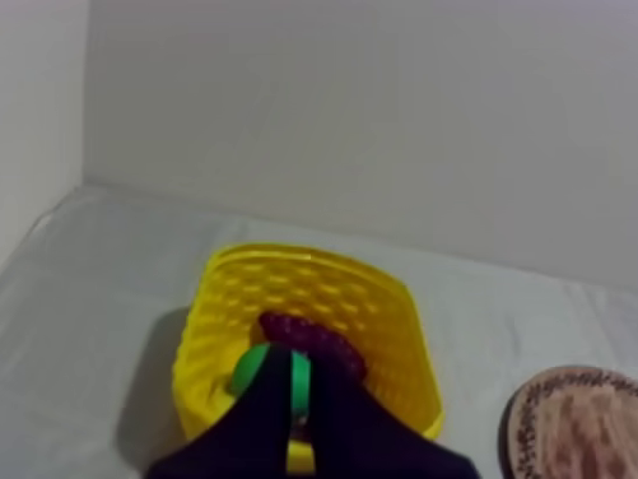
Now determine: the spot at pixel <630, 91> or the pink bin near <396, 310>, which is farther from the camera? Pink bin not visible.
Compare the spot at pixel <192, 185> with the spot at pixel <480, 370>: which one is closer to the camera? spot at pixel <480, 370>
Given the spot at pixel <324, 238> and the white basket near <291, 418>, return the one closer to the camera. White basket not found.
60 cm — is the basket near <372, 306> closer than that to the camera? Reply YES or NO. YES.
